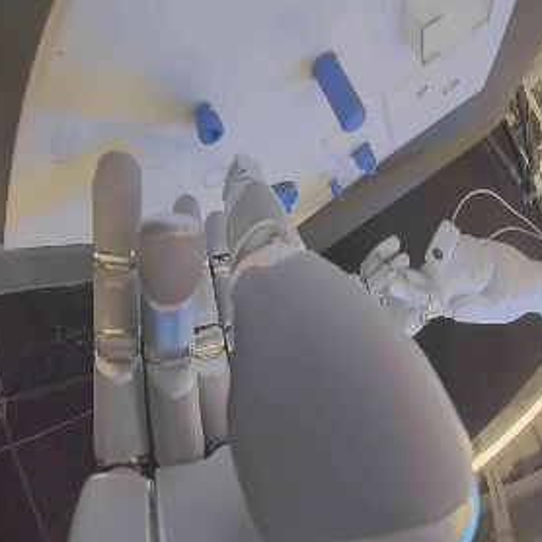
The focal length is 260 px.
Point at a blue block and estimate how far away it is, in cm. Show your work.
Position in the image: (338, 88)
Endpoints: (320, 55), (358, 128)
Span in the image = √((358 − 320)² + (128 − 55)²) = 82 px
Physical span ≈ 4.5 cm
Distance = focal length × physical span / span in the image = 260 × 4.5 / 82 = 14.3 cm
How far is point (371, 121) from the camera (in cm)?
24.9
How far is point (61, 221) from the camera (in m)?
0.15
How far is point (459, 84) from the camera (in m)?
0.26
